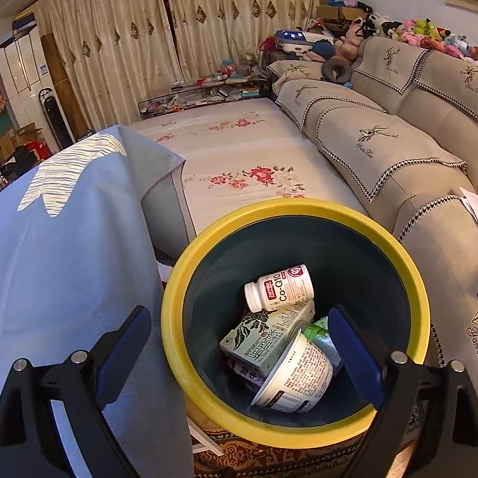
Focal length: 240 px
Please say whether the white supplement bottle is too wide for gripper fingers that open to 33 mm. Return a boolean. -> true
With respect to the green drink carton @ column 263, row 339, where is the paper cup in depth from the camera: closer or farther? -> closer
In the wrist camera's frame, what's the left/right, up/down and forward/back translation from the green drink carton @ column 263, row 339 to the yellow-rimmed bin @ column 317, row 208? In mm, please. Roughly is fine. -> right: 54, up: 152, back: 27
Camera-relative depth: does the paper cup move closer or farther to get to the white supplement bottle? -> farther
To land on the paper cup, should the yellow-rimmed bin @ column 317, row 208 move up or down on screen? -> down
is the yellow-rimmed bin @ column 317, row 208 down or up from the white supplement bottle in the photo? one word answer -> up
